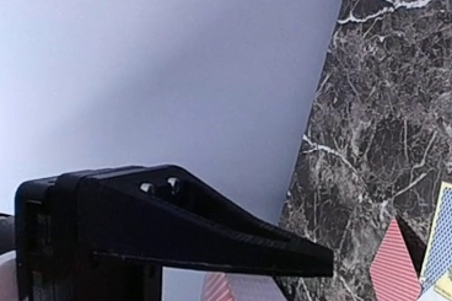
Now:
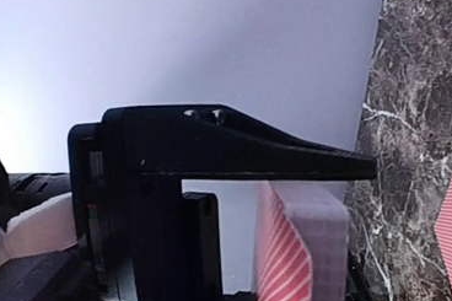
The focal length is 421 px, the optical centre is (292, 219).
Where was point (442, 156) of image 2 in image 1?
[382, 200]
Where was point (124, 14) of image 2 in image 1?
[71, 24]
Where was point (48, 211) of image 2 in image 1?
out of view
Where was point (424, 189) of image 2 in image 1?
[361, 230]
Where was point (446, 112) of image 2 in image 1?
[389, 156]
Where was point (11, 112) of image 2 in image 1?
out of view
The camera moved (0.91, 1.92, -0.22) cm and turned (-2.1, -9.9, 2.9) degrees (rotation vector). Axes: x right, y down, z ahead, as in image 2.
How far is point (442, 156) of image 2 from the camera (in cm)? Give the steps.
Match in image 1: (382, 200)
Lens distortion: too large to triangulate
Estimated depth ≈ 35.6 cm
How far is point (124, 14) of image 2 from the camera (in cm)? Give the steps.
Match in image 1: (71, 24)
Lens distortion: too large to triangulate
Estimated depth ≈ 48.1 cm
